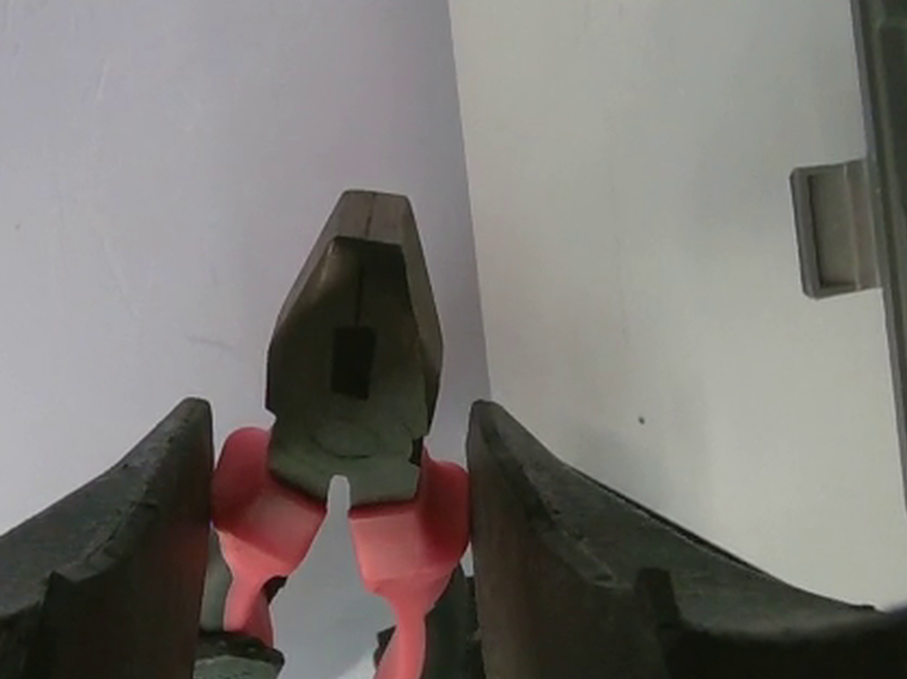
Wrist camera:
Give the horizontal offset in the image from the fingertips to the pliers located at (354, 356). 0.2 cm right
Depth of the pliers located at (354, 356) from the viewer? Around 12.4 cm
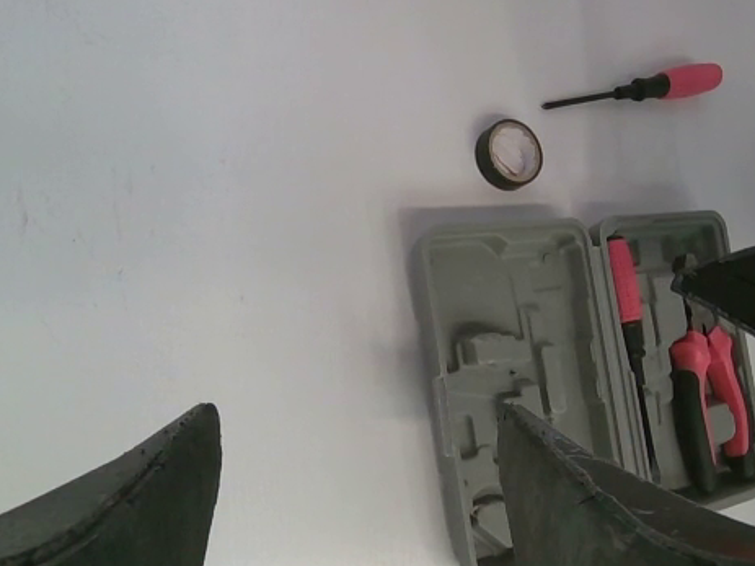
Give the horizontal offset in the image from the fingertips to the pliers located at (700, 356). 22.6 cm right
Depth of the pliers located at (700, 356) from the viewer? Around 42.1 cm
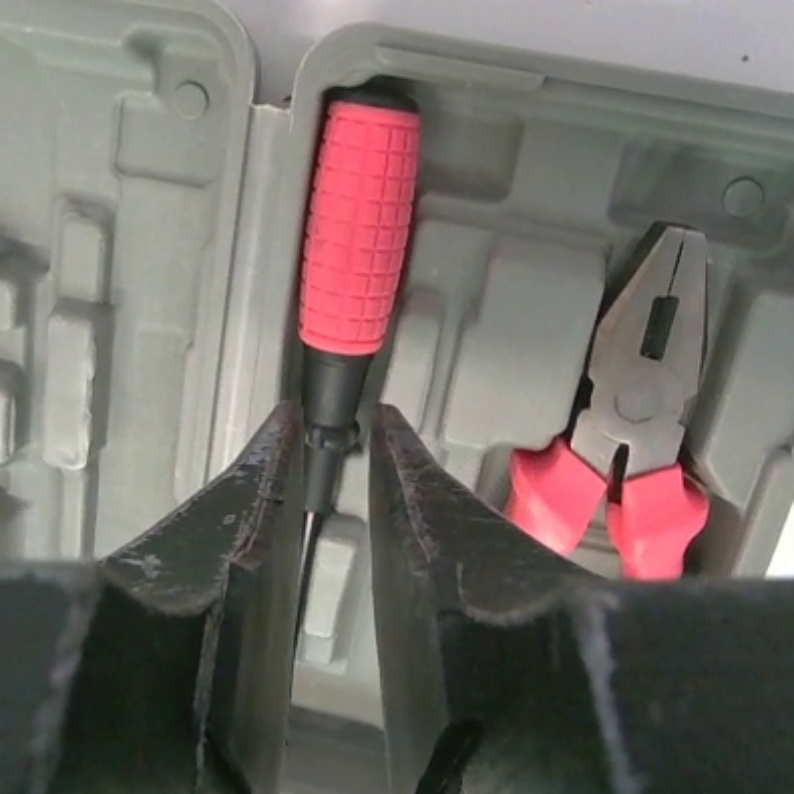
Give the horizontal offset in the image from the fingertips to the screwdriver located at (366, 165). 0.7 cm right
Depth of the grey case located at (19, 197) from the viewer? Around 19.2 cm
